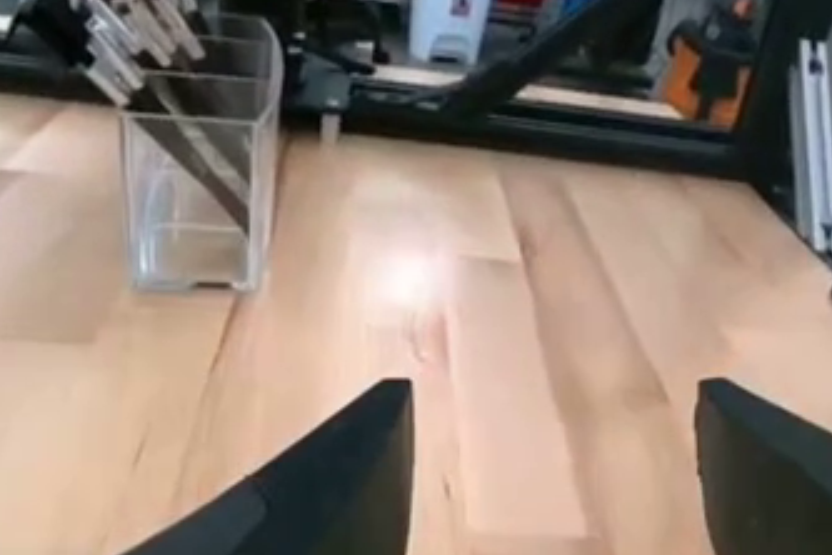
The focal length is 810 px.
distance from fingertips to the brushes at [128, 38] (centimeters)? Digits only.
26

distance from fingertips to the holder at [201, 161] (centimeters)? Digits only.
27

